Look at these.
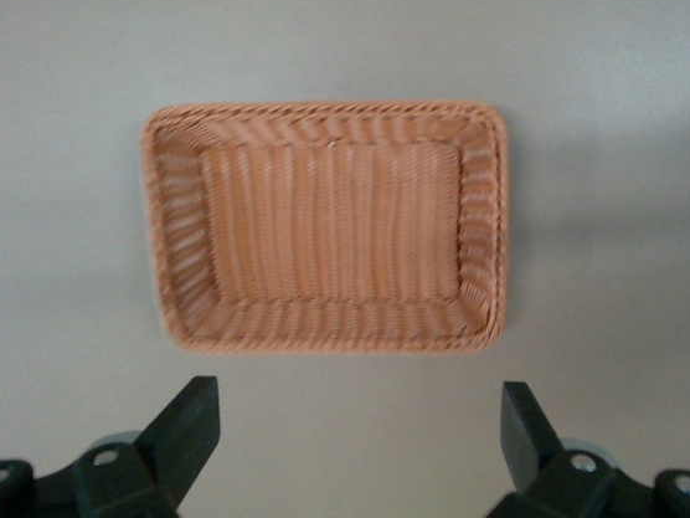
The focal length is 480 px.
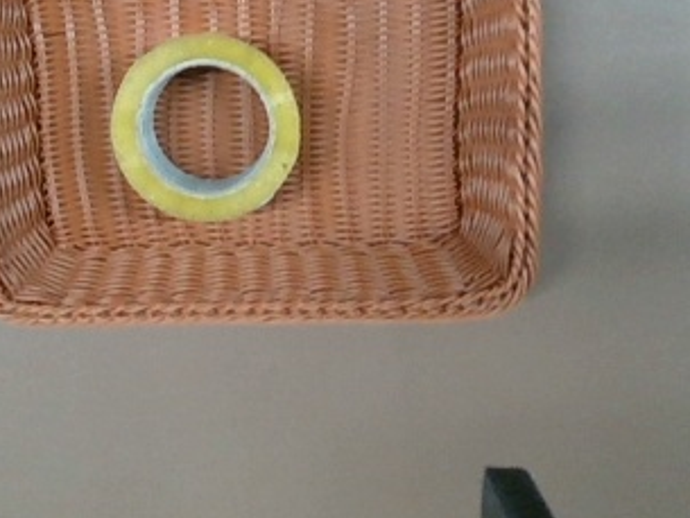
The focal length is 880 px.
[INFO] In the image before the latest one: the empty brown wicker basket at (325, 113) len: 34 centimeters
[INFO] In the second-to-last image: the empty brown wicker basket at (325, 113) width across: 24 centimeters
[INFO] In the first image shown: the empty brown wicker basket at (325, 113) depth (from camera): 44 centimeters
